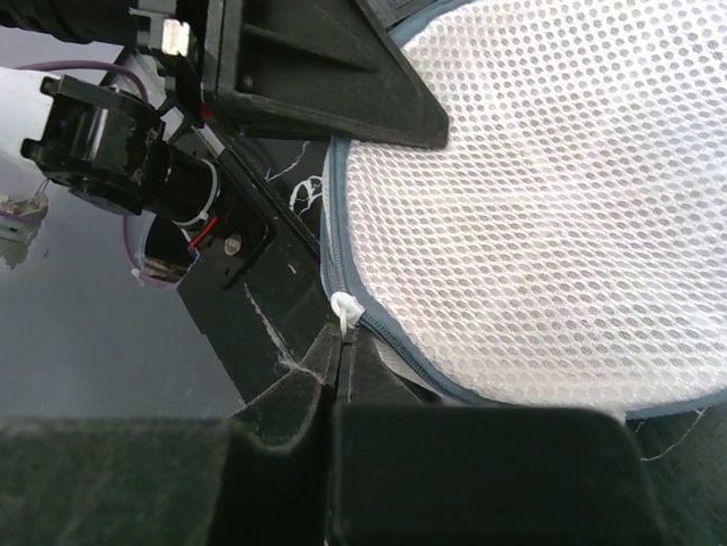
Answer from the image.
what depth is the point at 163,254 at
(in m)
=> About 0.490 meters.
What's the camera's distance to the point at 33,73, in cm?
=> About 34.2 centimeters from the camera.
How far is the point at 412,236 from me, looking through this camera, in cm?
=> Roughly 16.1 centimeters from the viewpoint.
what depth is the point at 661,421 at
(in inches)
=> Its depth is about 9.3 inches.
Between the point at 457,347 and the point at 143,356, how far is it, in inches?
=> ~15.9 inches
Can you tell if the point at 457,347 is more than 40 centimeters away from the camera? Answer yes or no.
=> No
